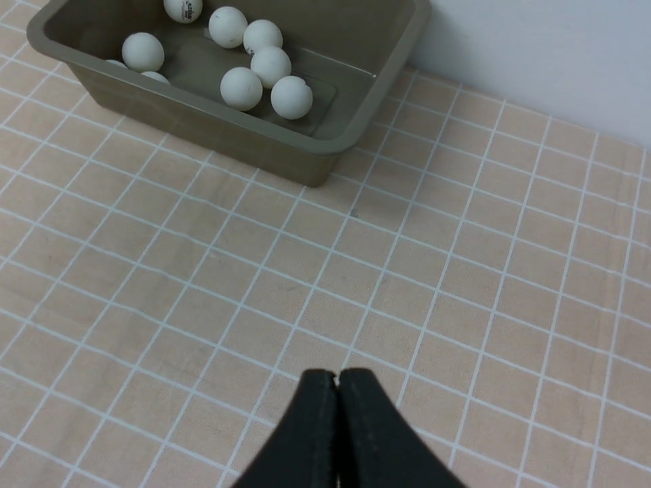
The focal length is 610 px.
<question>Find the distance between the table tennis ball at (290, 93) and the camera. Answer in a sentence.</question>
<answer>Seen from the camera, the table tennis ball at (290, 93) lies at a depth of 0.574 m.</answer>
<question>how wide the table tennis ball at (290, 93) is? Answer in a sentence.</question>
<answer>From the image, the width of the table tennis ball at (290, 93) is estimated at 0.039 m.</answer>
